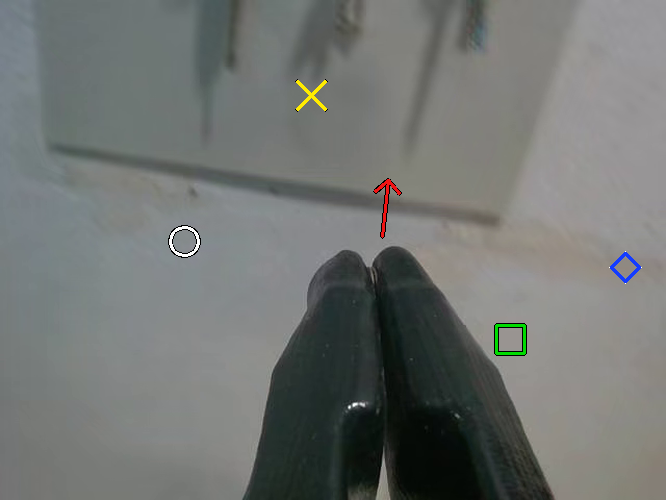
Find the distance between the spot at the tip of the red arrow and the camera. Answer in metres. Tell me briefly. Around 0.257 meters.
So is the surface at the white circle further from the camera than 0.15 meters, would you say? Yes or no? Yes
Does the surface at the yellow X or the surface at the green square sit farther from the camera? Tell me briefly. Probably the surface at the green square.
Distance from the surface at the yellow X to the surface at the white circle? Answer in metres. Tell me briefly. Close to 0.130 meters.
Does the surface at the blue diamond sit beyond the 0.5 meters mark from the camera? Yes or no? No
